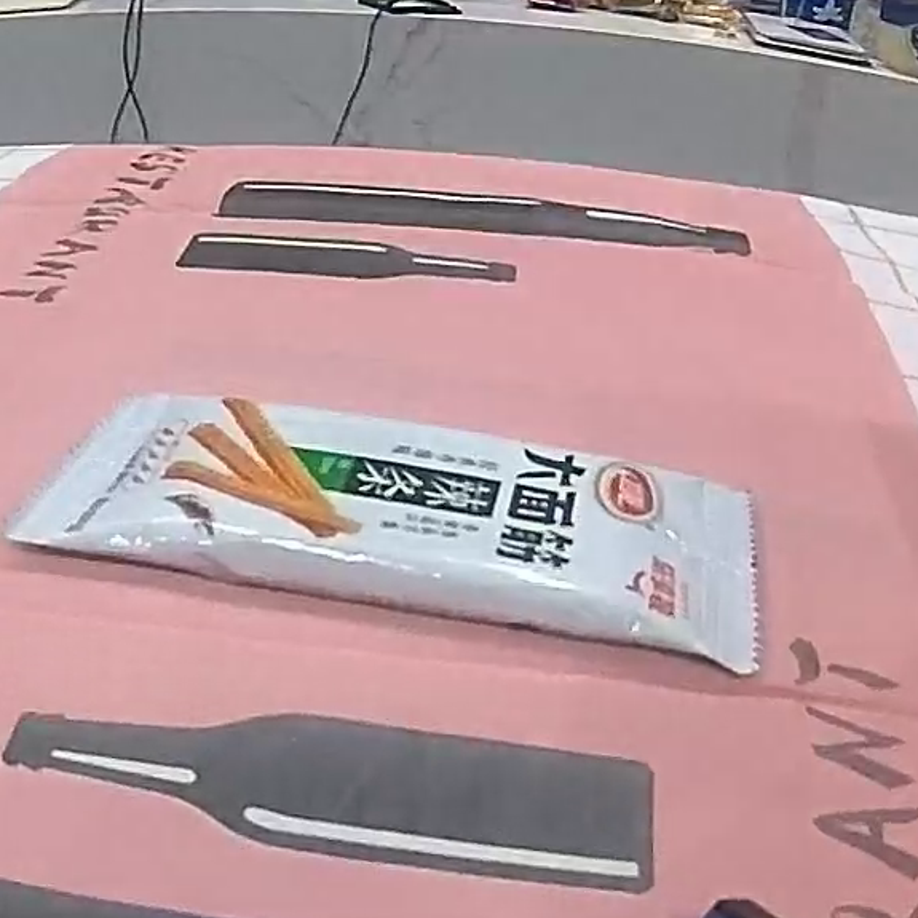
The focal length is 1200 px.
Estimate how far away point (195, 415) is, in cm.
25.0
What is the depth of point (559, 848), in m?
0.169
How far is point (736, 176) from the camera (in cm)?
133.3
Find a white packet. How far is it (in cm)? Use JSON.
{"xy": [209, 486], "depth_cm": 22.5}
